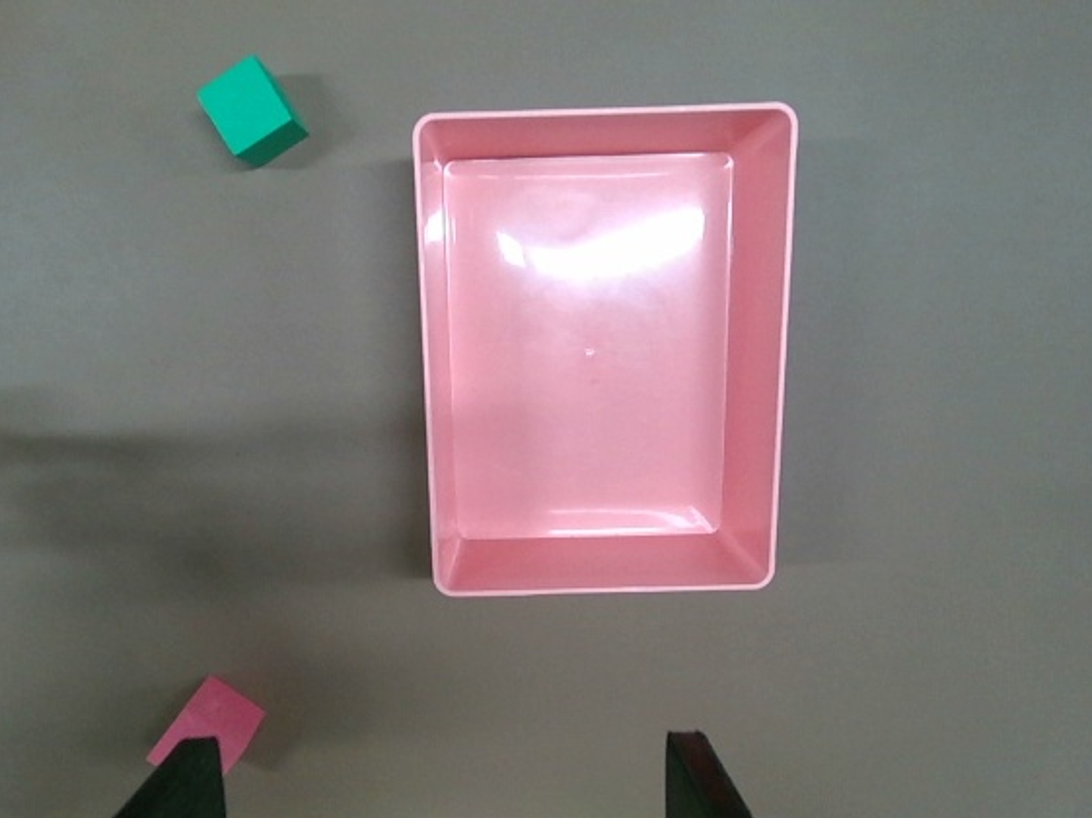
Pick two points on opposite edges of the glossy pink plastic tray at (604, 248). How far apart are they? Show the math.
Physical size ≈ 32.6 cm
Edge pixels: (604, 110), (619, 591)
Size in pixels = √((619 − 604)² + (591 − 110)²) = 481 px
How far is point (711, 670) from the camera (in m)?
0.657
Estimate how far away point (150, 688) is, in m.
0.670
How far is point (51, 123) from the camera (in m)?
0.564
